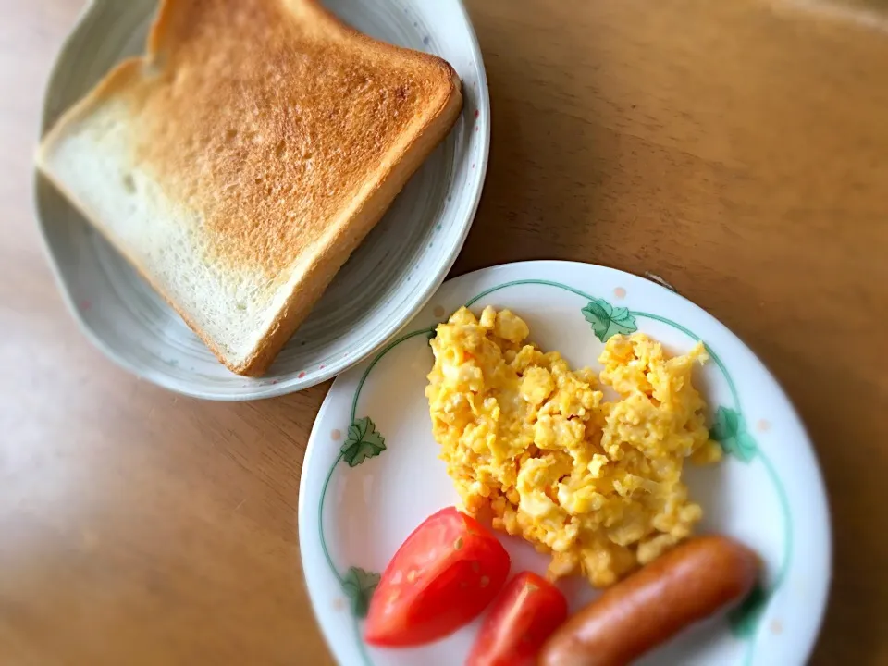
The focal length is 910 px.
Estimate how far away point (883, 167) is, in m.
0.326
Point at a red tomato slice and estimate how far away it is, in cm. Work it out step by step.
Position in the image: (437, 581)
Edges: (372, 644), (488, 531)
Apparent span = √((488 − 372)² + (644 − 531)²) = 162 px
True span ≈ 5.7 cm
Distance from the camera = focal length × true span / apparent span = 910 × 5.7 / 162 = 32.0 cm
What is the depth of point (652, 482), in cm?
31.0
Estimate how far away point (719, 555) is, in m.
0.294
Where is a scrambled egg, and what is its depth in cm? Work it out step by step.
Position in the image: (570, 443)
Edges: (431, 343), (697, 518)
Apparent span = √((697 − 431)² + (518 − 343)²) = 318 px
True span ≈ 11.0 cm
Distance from the camera = focal length × true span / apparent span = 910 × 11.0 / 318 = 31.5 cm
